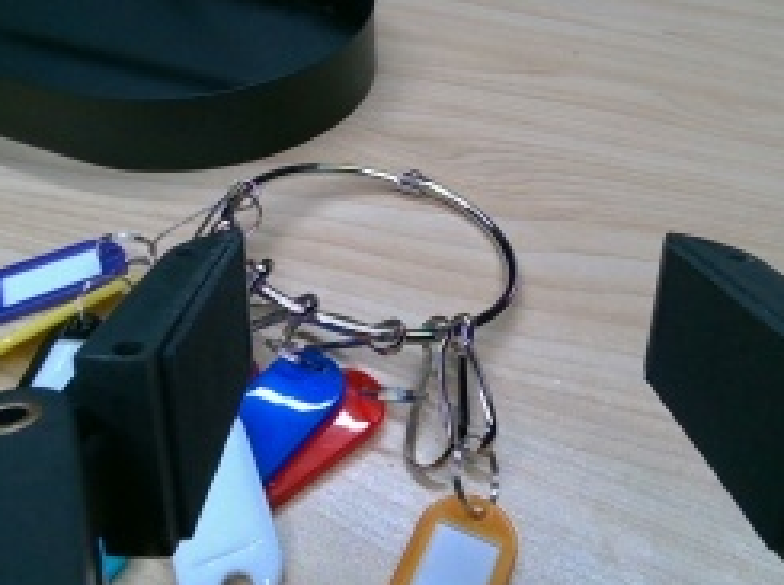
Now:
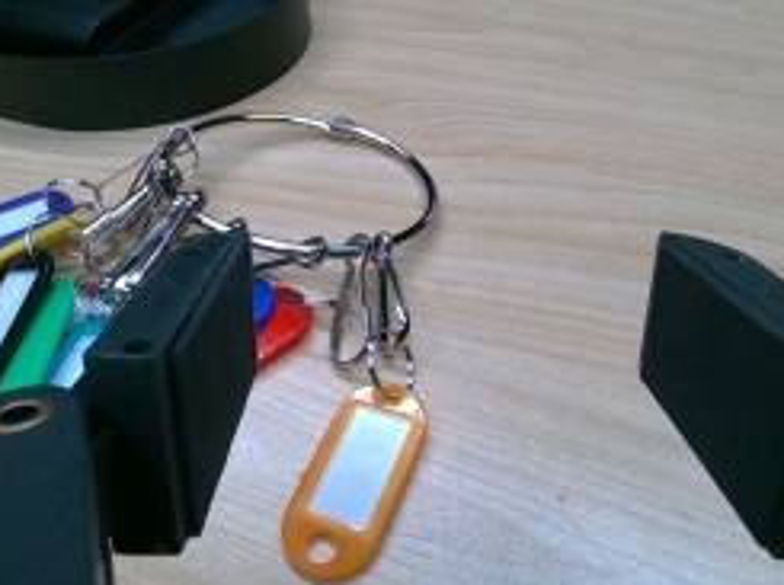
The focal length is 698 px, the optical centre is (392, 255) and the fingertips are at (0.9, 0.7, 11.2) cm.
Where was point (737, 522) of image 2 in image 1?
out of view
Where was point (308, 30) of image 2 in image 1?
[373, 68]
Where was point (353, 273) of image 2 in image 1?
[432, 359]
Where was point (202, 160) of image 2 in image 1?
[265, 215]
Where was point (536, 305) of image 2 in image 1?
[630, 404]
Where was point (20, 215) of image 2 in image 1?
[72, 267]
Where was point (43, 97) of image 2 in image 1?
[98, 135]
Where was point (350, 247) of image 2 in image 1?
[429, 332]
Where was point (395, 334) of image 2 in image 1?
[479, 436]
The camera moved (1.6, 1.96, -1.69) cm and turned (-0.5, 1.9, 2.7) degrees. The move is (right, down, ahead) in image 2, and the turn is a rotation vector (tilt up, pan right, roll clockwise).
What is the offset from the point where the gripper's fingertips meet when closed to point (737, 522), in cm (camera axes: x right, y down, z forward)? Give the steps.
Same point in image 1: out of view, so can't triangulate
Depth ≈ 14.9 cm
Right of the camera = (x - centre x) × depth / focal length = (737 - 392) × 14.9 / 698 = 7.4 cm
Down from the camera = (y - centre y) × depth / focal length = (522 - 255) × 14.9 / 698 = 5.7 cm
From the fingertips = (right, down, depth) - fingertips = (7.4, 5.7, 14.9) - (0.9, 0.7, 11.2) = (6.5, 5.0, 3.7) cm
Between the fingers? no
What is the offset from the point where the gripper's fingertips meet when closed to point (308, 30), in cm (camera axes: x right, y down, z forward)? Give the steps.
Same point in image 1: (373, 68)
Lens distortion: small
Without the rotation = (373, 68) rotated by (0.5, -1.9, -2.7) degrees = (341, 63)
Shift in x = 341 - 308 = 33 px
Pixels from centre = 341 - 392 = -51 px
Depth = (focal length × move right - pixels from centre × move ahead) / shift = (698 × 1.6 - (-51) × (-1.69)) / 33 = (1116.8 - 86.19) / 33 = 1030.61 / 33 = 31.2 cm
Right of the camera = (x - centre x) × depth / focal length = (308 - 392) × 31.2 / 698 = -3.8 cm
Down from the camera = (y - centre y) × depth / focal length = (30 - 255) × 31.2 / 698 = -10.1 cm
From the fingertips = (right, down, depth) - fingertips = (-3.8, -10.1, 31.2) - (0.9, 0.7, 11.2) = (-4.7, -10.8, 20.0) cm
Between the fingers? no
